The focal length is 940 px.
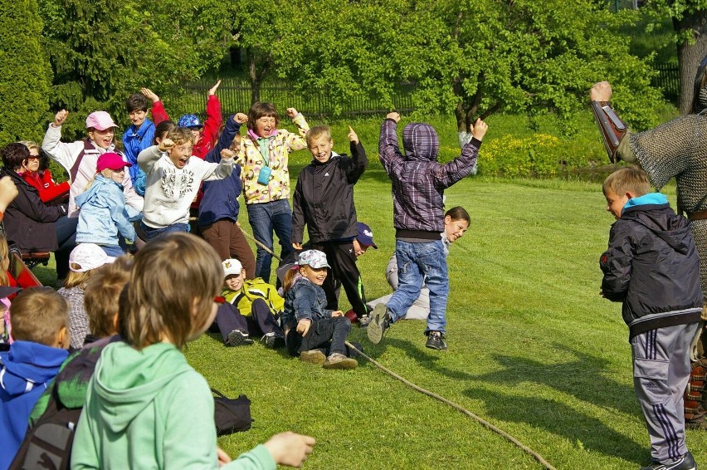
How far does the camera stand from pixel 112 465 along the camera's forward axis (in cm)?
277

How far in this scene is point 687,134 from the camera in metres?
5.83

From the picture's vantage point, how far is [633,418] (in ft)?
21.5

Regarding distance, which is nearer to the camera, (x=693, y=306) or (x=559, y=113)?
(x=693, y=306)

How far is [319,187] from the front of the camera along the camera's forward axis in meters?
9.09

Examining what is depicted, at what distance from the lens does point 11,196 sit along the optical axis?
5.52 m

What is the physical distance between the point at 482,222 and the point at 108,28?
10.5 metres

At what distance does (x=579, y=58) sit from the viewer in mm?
25172

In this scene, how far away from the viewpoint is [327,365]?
25.4 feet

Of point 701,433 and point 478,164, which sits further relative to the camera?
point 478,164

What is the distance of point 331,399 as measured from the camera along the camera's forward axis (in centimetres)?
691

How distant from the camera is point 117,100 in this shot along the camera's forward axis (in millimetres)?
22672

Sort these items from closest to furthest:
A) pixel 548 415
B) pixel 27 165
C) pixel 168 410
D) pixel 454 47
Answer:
pixel 168 410 → pixel 548 415 → pixel 27 165 → pixel 454 47

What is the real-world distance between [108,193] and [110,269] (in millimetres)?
5093

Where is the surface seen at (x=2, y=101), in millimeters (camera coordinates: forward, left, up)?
(19328, 7177, 2726)

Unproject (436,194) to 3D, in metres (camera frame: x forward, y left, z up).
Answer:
(8.08, -0.71, 0.34)

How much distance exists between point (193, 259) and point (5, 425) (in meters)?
2.03

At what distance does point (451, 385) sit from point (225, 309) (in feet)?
8.16

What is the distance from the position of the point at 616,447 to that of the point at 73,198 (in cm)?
625

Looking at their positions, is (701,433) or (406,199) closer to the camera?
(701,433)

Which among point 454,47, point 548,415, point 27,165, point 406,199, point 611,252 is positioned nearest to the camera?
point 611,252

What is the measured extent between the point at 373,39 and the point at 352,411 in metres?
19.3

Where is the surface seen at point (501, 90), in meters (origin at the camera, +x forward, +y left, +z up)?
(24.30, -3.81, 3.73)
